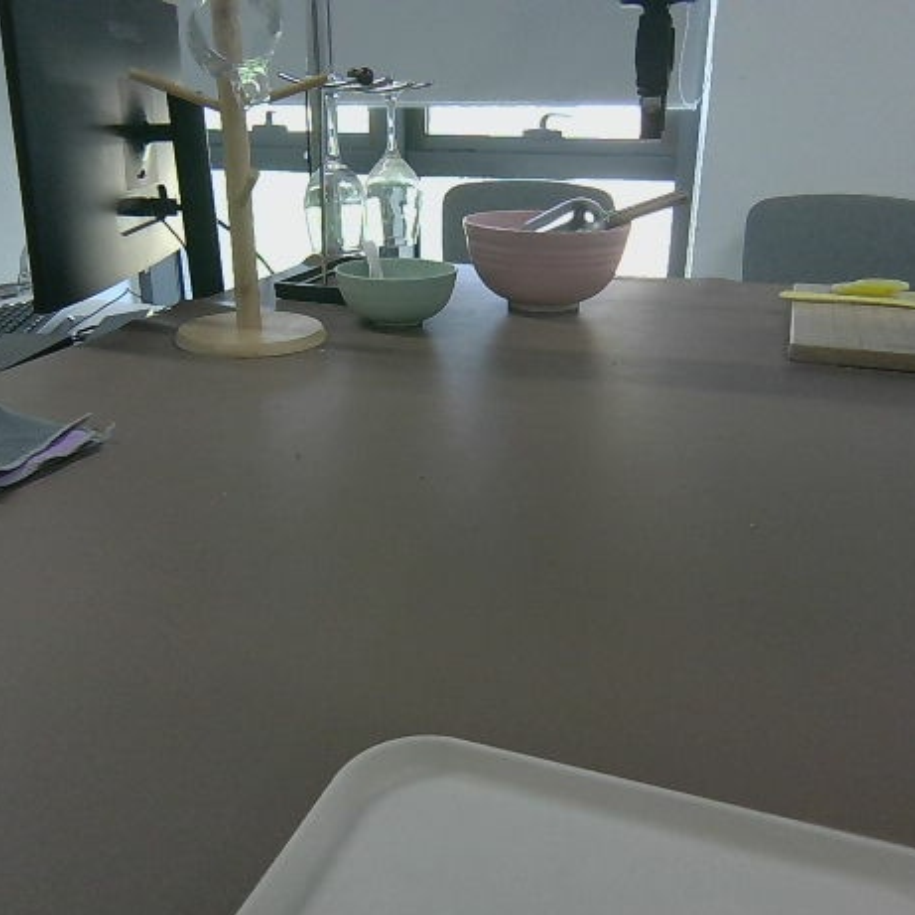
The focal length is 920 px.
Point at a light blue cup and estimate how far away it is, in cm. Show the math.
Position in the image: (413, 288)
Endpoints: (342, 293), (449, 293)
Span in pixels = 449 - 342 = 107 px
True span ≈ 11.3 cm
Depth = focal length · true span / span in pixels = 920 · 11.3 / 107 = 97.2 cm
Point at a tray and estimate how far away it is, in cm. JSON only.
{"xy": [445, 844], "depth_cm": 30.7}
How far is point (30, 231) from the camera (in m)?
0.874
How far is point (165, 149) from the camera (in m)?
1.191
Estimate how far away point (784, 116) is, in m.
2.128
